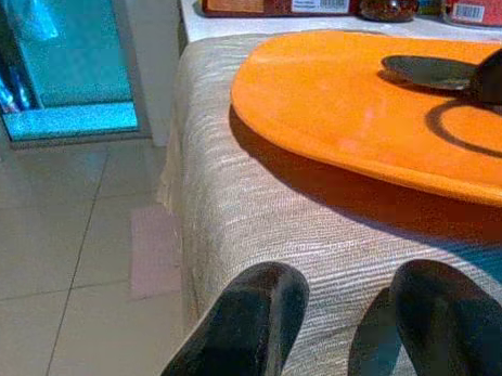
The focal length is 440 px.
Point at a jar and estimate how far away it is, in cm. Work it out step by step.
Pixel: (389, 0)
Edges: (362, 0), (416, 0)
Apparent size = 416 - 362 = 54 px
Physical size: about 5.6 cm
Depth = focal length * physical size / apparent size = 440 * 5.6 / 54 = 45.6 cm
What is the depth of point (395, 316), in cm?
10.8
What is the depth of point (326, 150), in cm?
12.7
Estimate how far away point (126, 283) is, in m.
1.10
